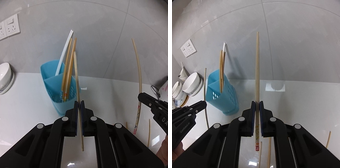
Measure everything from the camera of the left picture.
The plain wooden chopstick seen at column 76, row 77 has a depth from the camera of 136 millimeters.
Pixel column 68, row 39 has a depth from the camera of 230 millimeters.
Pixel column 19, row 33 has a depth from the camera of 187 millimeters.
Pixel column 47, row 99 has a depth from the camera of 302 millimeters.
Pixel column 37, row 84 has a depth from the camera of 337 millimeters.
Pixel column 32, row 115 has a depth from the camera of 246 millimeters.
